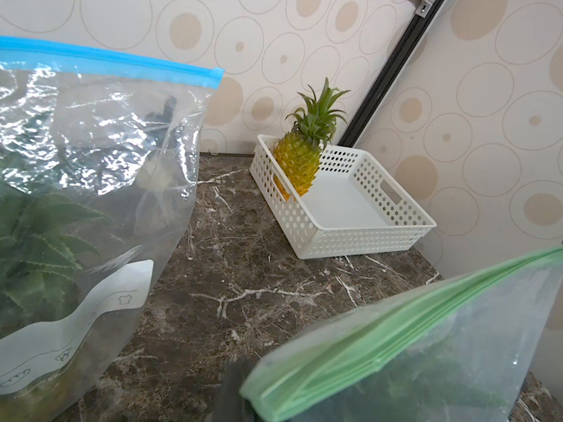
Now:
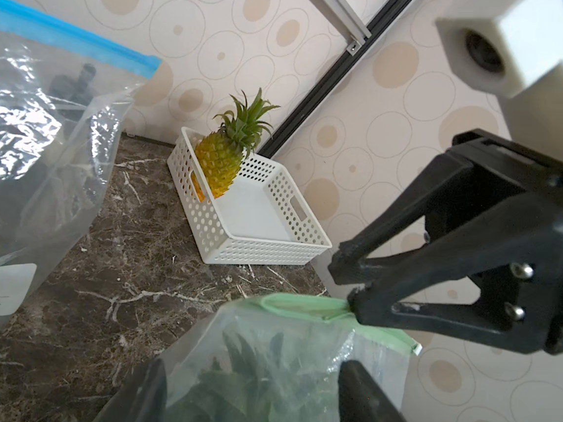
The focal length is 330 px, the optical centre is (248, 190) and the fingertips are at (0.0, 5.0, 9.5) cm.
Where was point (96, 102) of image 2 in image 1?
[176, 117]
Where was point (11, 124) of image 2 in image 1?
[119, 143]
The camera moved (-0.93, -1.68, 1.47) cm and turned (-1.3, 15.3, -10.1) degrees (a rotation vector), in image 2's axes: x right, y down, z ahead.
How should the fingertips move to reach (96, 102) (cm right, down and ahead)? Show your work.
Same point in image 1: (176, 117)
Lens distortion: small
Without the rotation = (176, 117) rotated by (1.3, -15.3, 10.1) degrees = (92, 81)
Disparity in y = 81 - 102 = -21 px
Pixels from centre = 81 - 190 = -109 px
Depth = (focal length * move down - pixels from centre * move ahead) / disparity = (330 * (-1.68) - (-109) * 1.47) / (-21) = (-554.4 - (-160.23)) / (-21) = -394.17 / (-21) = 18.8 cm
Right of the camera: about -8.7 cm
Down from the camera: about -4.7 cm
Offset = (right, down, depth) - fingertips = (-8.7, -4.7, 18.8) - (0.0, 5.0, 9.5) = (-8.7, -9.7, 9.3) cm
Between the fingers? no
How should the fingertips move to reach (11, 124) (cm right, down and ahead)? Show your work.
Same point in image 1: (119, 143)
Lens distortion: small
Without the rotation = (119, 143) rotated by (1.3, -15.3, 10.1) degrees = (16, 93)
Disparity in y = 93 - 124 = -31 px
Pixels from centre = 93 - 190 = -97 px
Depth = (focal length * move down - pixels from centre * move ahead) / disparity = (330 * (-1.68) - (-97) * 1.47) / (-31) = (-554.4 - (-142.59)) / (-31) = -411.81 / (-31) = 13.3 cm
Right of the camera: about -9.6 cm
Down from the camera: about -2.5 cm
Offset = (right, down, depth) - fingertips = (-9.6, -2.5, 13.3) - (0.0, 5.0, 9.5) = (-9.6, -7.5, 3.8) cm
Between the fingers? no
